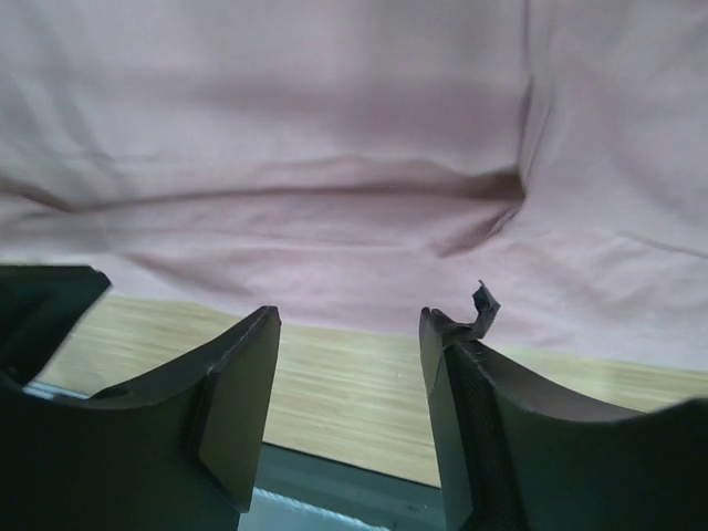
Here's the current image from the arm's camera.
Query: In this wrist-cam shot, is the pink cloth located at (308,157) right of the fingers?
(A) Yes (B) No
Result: (B) No
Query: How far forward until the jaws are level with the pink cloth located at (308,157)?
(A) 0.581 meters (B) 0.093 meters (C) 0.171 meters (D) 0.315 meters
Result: (B) 0.093 meters
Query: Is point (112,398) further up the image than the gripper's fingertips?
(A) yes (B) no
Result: (B) no
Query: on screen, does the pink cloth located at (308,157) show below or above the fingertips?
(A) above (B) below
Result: (A) above
